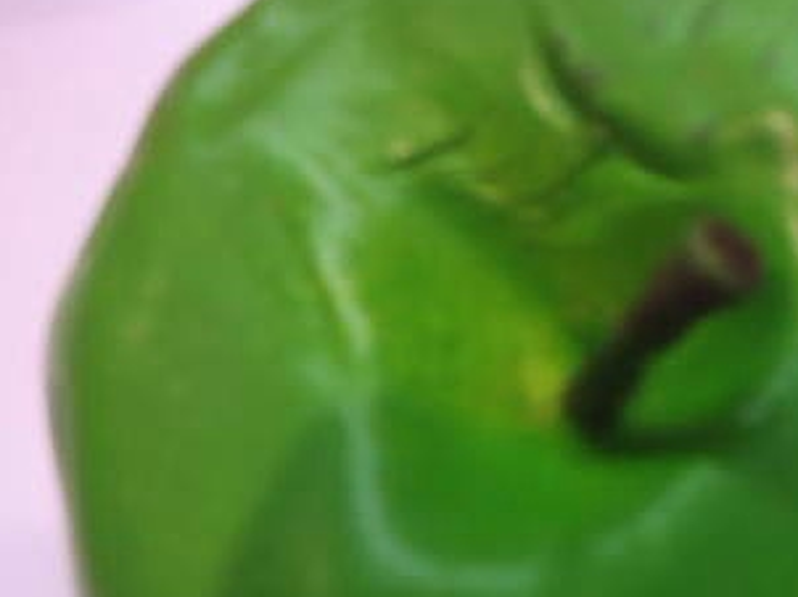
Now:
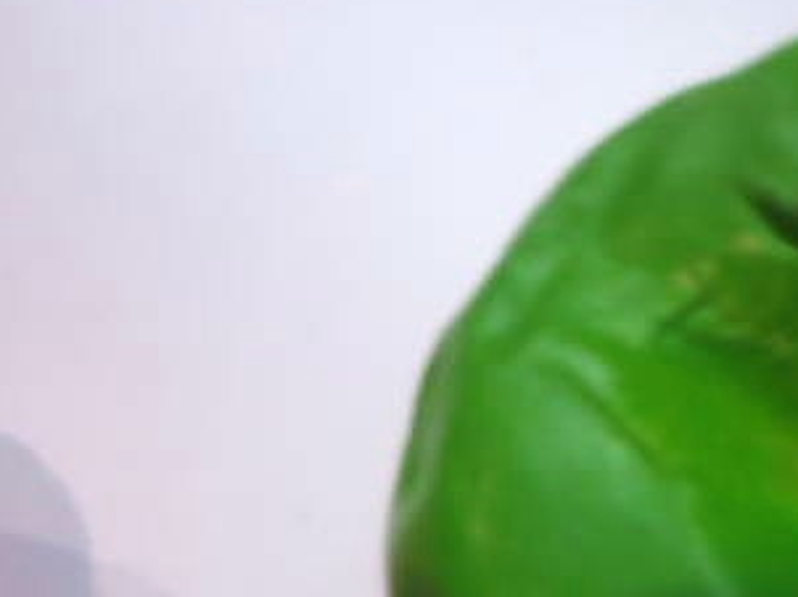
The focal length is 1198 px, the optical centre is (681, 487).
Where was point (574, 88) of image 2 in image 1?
out of view
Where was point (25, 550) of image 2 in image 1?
out of view
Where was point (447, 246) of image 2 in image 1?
out of view
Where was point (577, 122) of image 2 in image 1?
out of view
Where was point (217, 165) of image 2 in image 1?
out of view
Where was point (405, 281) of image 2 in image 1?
out of view
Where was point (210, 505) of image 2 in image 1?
out of view
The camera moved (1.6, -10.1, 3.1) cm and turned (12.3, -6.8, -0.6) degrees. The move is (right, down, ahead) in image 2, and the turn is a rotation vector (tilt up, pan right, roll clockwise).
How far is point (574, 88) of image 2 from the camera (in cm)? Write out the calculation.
Match in image 1: out of view, so can't triangulate
Estimated depth ≈ 18.2 cm
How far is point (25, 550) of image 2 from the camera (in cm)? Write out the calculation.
Match in image 1: out of view, so can't triangulate
Estimated depth ≈ 17.4 cm
